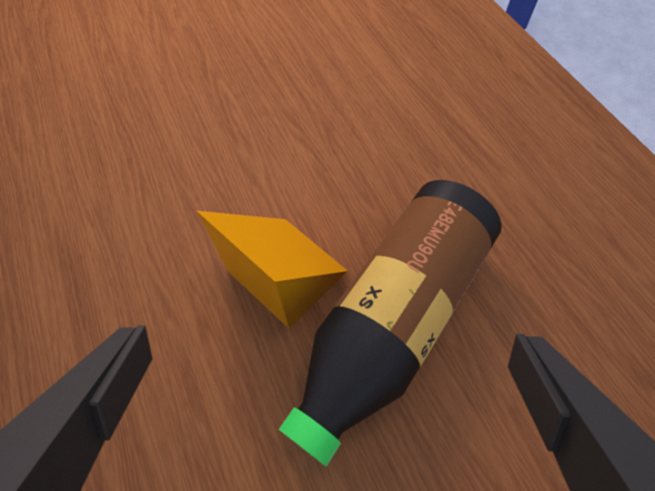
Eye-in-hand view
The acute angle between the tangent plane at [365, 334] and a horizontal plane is 5°.
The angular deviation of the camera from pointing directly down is 28°.
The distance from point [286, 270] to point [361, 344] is 56 millimeters.
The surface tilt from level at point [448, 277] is 37°.
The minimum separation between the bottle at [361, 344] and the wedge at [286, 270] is 16 millimeters.
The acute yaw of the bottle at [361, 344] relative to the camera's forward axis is 37°.
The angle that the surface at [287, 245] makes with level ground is 54°.
